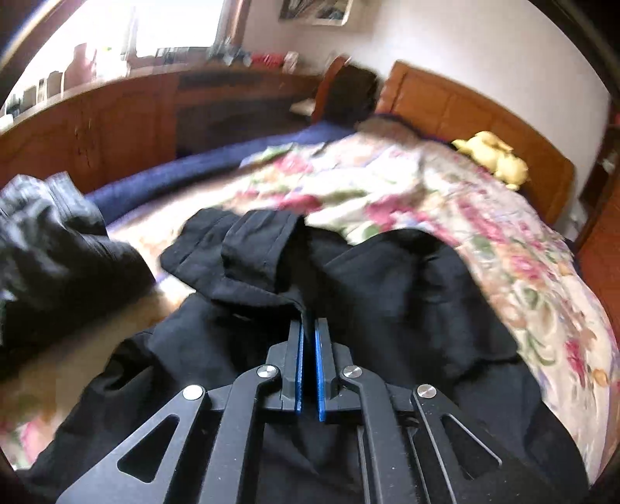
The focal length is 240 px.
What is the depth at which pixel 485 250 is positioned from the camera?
1.350 feet

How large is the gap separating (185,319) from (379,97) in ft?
5.271

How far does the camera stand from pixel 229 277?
14.1 cm

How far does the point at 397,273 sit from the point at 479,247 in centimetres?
31.6

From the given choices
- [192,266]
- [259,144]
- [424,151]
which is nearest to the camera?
[192,266]

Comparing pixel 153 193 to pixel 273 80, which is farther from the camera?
pixel 273 80

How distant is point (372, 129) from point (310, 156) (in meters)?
0.618

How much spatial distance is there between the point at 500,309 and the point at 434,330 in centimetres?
18.6

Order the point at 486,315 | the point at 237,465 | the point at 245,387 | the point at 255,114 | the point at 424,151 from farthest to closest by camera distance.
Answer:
the point at 255,114 > the point at 424,151 > the point at 486,315 > the point at 245,387 > the point at 237,465

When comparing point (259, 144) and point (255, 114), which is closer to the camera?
point (259, 144)

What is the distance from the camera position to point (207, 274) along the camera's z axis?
0.466 feet

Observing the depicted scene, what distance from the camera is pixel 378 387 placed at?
0.067m

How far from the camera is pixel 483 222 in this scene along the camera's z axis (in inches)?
20.79

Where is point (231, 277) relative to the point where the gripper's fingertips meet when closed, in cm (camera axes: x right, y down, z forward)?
(-4.7, -2.9, 1.1)

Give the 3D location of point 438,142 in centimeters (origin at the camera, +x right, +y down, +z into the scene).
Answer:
(68.9, -63.8, 100.1)

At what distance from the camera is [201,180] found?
16.29 inches

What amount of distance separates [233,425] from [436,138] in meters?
1.429

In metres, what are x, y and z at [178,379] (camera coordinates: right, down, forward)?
(-0.094, 0.084, 0.143)

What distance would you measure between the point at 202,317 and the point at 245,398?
12.8cm

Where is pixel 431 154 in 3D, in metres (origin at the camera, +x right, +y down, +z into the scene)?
(0.558, -0.492, 0.890)

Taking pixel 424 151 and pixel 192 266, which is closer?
pixel 192 266

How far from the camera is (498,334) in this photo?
0.654ft

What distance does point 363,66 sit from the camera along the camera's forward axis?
118.9cm

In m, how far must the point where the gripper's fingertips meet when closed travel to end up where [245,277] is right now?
0.048

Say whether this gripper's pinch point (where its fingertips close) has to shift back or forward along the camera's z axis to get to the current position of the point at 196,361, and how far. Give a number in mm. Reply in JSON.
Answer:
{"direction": "forward", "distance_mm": 26}

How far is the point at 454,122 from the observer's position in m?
1.029

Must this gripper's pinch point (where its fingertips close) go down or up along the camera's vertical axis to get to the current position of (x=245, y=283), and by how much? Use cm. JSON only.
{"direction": "up", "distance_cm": 2.6}
